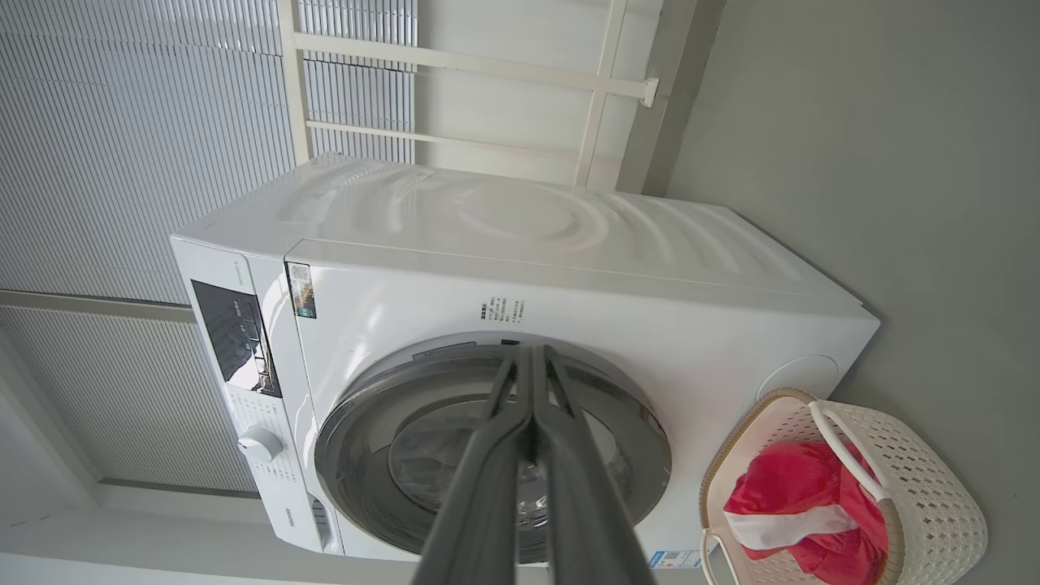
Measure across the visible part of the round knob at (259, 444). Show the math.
True size ≈ 5.1 cm
Edges: (246, 430), (273, 458)
Size in the image = √((273 - 246)² + (458 - 430)²) = 39 px
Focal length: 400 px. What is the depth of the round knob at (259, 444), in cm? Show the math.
Distance = focal length × true size / size in the image = 400 × 5.1 / 39 = 52.3 cm
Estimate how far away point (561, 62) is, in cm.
118.6
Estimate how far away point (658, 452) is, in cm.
50.3
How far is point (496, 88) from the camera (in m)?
1.208
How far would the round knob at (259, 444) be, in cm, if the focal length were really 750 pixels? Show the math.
Distance = focal length × true size / size in the image = 750 × 5.1 / 39 = 98.1 cm
